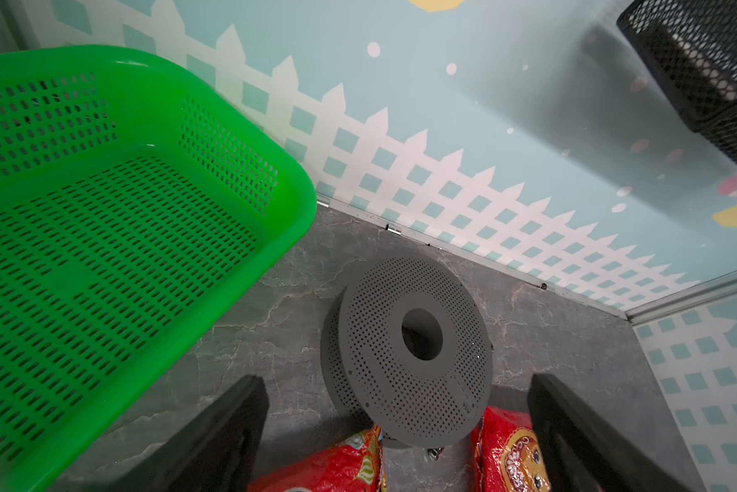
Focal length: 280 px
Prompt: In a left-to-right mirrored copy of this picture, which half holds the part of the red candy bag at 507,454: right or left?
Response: Left

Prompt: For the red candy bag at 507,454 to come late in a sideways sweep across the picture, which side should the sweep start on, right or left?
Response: Left

